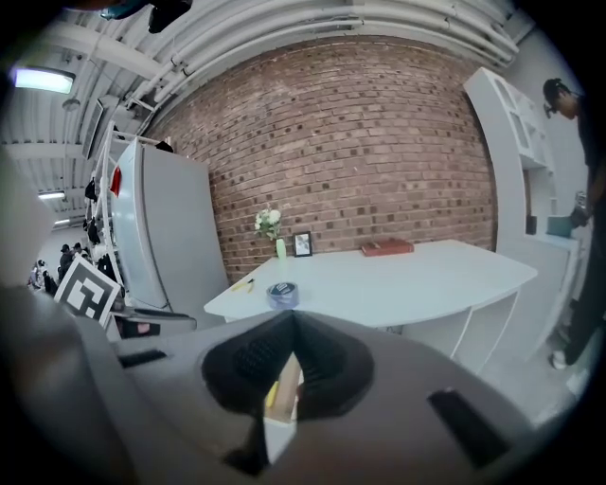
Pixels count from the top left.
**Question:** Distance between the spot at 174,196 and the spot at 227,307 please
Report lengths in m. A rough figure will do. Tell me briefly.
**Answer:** It comes to 0.68 meters.

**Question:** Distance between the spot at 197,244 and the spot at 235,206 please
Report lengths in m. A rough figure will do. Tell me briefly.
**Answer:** It comes to 0.36 meters.

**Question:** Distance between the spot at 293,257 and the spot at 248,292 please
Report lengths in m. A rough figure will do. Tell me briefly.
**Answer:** It comes to 0.43 meters.

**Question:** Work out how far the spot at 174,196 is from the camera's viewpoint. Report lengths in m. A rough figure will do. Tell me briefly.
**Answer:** Somewhere near 0.62 meters.

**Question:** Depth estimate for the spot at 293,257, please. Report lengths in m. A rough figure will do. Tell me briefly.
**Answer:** It's roughly 0.88 meters from the lens.

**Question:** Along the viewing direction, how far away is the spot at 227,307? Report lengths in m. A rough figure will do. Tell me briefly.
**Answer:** Roughly 0.40 meters from the viewpoint.

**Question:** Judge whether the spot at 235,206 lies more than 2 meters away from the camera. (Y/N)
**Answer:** N

